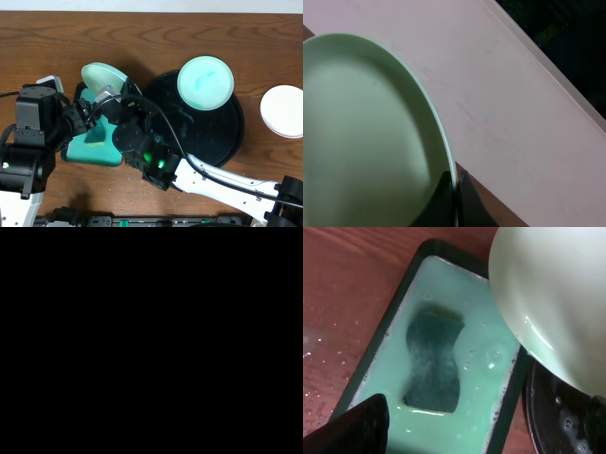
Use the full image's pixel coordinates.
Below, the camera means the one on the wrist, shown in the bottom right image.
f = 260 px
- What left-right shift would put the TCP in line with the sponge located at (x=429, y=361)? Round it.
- Left 7 cm
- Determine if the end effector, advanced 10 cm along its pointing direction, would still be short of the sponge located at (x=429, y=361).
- Yes
